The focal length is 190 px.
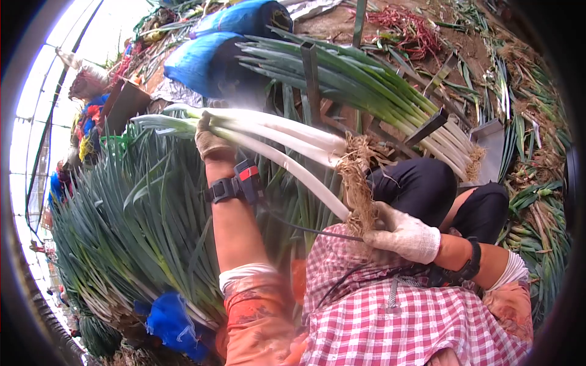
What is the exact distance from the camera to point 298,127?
23.3cm

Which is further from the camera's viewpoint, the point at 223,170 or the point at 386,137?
the point at 386,137

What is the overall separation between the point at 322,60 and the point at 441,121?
35.9 centimetres

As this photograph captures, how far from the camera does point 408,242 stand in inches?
7.91

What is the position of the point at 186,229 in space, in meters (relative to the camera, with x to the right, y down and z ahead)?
(-0.366, 0.135, 0.562)

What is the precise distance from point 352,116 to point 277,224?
0.515 metres

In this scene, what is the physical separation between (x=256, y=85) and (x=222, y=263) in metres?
0.697

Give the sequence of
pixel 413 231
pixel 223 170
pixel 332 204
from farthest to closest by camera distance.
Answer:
pixel 223 170 > pixel 332 204 > pixel 413 231

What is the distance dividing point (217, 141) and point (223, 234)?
16.2 centimetres

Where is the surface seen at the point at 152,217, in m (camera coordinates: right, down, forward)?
(-0.431, 0.082, 0.456)

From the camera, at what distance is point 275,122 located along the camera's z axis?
24.4 cm

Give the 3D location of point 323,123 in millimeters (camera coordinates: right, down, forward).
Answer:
(113, -252, 674)

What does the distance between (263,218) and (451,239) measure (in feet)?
1.865

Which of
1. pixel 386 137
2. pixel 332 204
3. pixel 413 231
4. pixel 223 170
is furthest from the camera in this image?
pixel 386 137

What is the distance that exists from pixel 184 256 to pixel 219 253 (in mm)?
444

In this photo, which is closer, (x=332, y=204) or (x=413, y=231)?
(x=413, y=231)

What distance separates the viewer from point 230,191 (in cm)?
28.9

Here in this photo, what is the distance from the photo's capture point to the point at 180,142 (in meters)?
0.591

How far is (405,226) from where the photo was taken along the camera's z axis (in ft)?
0.705

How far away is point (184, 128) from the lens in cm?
35.4

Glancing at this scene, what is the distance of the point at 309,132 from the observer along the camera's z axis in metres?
0.229

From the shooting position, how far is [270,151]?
28.9 centimetres
